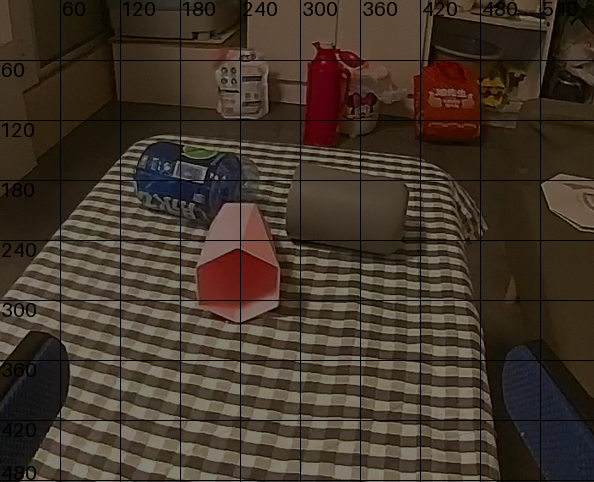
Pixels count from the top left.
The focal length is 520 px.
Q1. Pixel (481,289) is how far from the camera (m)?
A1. 1.20m

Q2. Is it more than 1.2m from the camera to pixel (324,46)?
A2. yes

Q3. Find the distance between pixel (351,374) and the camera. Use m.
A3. 0.37m

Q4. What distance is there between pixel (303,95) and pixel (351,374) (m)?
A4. 1.80m

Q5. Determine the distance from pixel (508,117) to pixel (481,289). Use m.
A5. 1.08m

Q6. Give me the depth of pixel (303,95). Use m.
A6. 2.03m

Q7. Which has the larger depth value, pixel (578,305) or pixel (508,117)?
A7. pixel (508,117)

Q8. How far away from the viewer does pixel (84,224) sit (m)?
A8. 0.50m

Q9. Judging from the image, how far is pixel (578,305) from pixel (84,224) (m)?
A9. 0.69m

